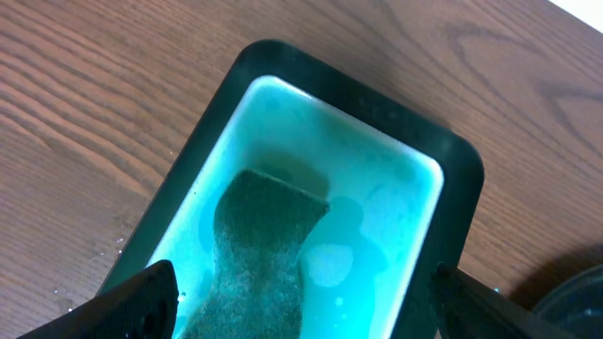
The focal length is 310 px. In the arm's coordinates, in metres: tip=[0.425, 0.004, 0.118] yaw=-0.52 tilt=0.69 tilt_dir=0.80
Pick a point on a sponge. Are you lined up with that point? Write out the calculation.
Sponge: at (268, 215)
Spot straight below the gripper: (270, 256)
Gap right in the picture ≈ -0.001 m
Gap up in the picture ≈ 0.025 m
Picture right, in the arm's axes = (cos(yaw), sin(yaw)) = (cos(-0.52), sin(-0.52)) = (0.868, -0.497)
Picture up, in the arm's axes = (-sin(yaw), cos(yaw)) = (0.497, 0.868)
Move = gap right × picture right + gap up × picture up = -0.001 × (0.868, -0.497) + 0.025 × (0.497, 0.868) = (0.012, 0.022) m
Goal = tip + move = (0.425, 0.004) + (0.012, 0.022) = (0.437, 0.026) m
Distance to move = √(0.012² + 0.022²) = 0.025 m
Lined up (within 0.02 m)? 0.025 ≥ 0.02, so no
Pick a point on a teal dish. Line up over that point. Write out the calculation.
Teal dish: at (296, 123)
Spot straight below the gripper: (270, 256)
Gap right in the picture ≈ 0.018 m
Gap up in the picture ≈ 0.095 m
Picture right, in the arm's axes = (cos(yaw), sin(yaw)) = (cos(-0.52), sin(-0.52)) = (0.868, -0.497)
Picture up, in the arm's axes = (-sin(yaw), cos(yaw)) = (0.497, 0.868)
Move = gap right × picture right + gap up × picture up = 0.018 × (0.868, -0.497) + 0.095 × (0.497, 0.868) = (0.063, 0.074) m
Goal = tip + move = (0.425, 0.004) + (0.063, 0.074) = (0.488, 0.078) m
Distance to move = √(0.063² + 0.074²) = 0.097 m
Already lined up (within 0.02 m)? 0.097 ≥ 0.02, so no
